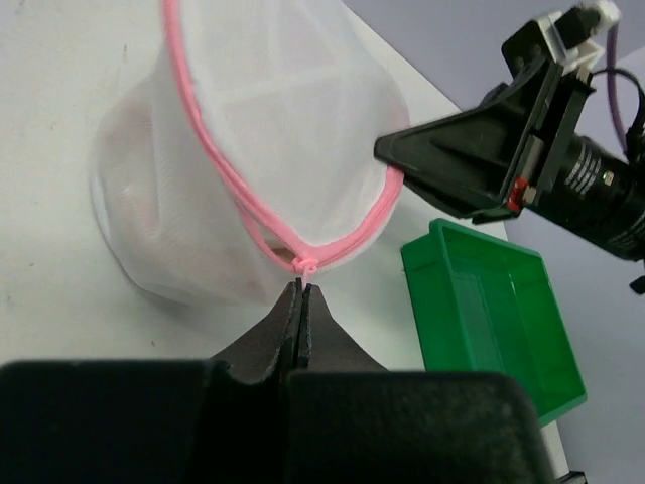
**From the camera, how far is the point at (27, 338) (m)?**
Maybe 0.204 metres.

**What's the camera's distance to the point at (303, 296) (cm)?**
Approximately 12.8 centimetres.

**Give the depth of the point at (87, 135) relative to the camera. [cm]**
Around 26.0 centimetres.

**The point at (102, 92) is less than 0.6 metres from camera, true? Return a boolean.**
true

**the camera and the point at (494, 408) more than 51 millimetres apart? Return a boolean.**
false

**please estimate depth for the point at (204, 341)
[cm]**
The point at (204, 341) sits about 27.1 centimetres away.

